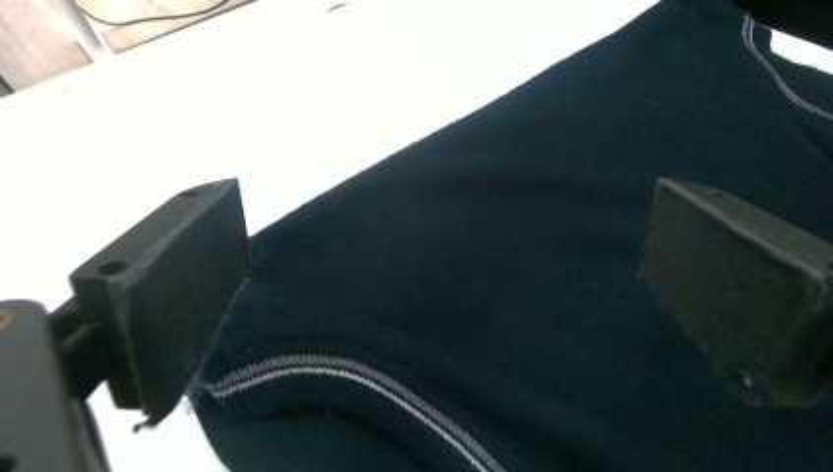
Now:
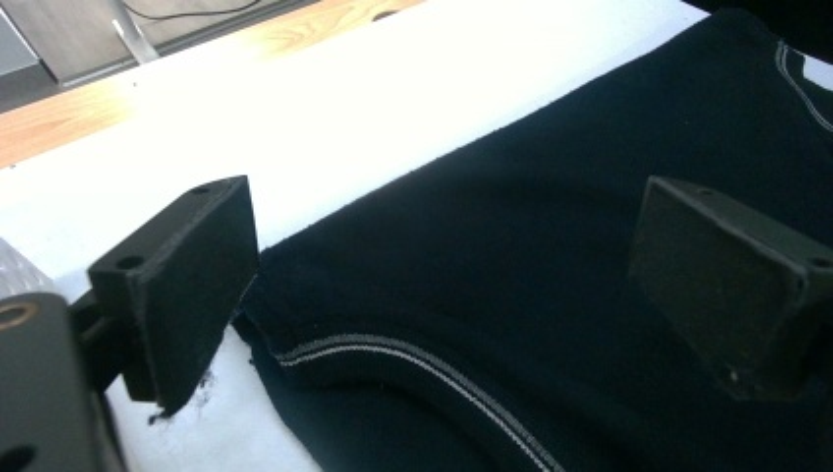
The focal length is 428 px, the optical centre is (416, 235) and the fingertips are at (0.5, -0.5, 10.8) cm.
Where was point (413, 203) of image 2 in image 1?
[365, 204]
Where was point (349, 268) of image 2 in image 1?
[293, 280]
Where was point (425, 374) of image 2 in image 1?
[374, 396]
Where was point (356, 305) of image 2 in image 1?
[298, 322]
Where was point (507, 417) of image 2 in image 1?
[466, 440]
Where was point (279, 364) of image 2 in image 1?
[212, 396]
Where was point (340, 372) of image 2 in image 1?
[281, 399]
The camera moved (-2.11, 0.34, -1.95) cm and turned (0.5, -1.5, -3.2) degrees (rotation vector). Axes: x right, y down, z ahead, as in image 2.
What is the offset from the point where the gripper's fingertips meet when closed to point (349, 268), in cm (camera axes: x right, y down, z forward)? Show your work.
In image 1: (293, 280)
Lens distortion: small
Without the rotation = (293, 280) rotated by (-0.5, 1.5, 3.2) degrees = (303, 277)
Disparity in x = 303 − 349 = -46 px
Pixels from centre = 303 − 416 = -113 px
Depth = (focal length × move right − pixels from centre × move ahead) / disparity = (428 × (-2.11) − (-113) × (-1.95)) / (-46) = (-903.08 − 220.35) / (-46) = -1123.43 / (-46) = 24.4 cm
Right of the camera = (x − centre x) × depth / focal length = (349 − 416) × 24.4 / 428 = -3.8 cm
Down from the camera = (y − centre y) × depth / focal length = (268 − 235) × 24.4 / 428 = 1.9 cm
From the fingertips = (right, down, depth) − fingertips = (-3.8, 1.9, 24.4) − (0.5, -0.5, 10.8) = (-4.3, 2.4, 13.6) cm
Between the fingers? no
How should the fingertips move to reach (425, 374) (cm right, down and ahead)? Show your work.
In image 1: (374, 396)
Lens distortion: small
Without the rotation = (374, 396) rotated by (-0.5, 1.5, 3.2) degrees = (376, 398)
Disparity in x = 376 − 425 = -49 px
Pixels from centre = 376 − 416 = -40 px
Depth = (focal length × move right − pixels from centre × move ahead) / disparity = (428 × (-2.11) − (-40) × (-1.95)) / (-49) = (-903.08 − 78) / (-49) = -981.08 / (-49) = 20.0 cm
Right of the camera = (x − centre x) × depth / focal length = (425 − 416) × 20.0 / 428 = 0.4 cm
Down from the camera = (y − centre y) × depth / focal length = (374 − 235) × 20.0 / 428 = 6.5 cm
From the fingertips = (right, down, depth) − fingertips = (0.4, 6.5, 20.0) − (0.5, -0.5, 10.8) = (-0.1, 7.0, 9.2) cm
Between the fingers? no
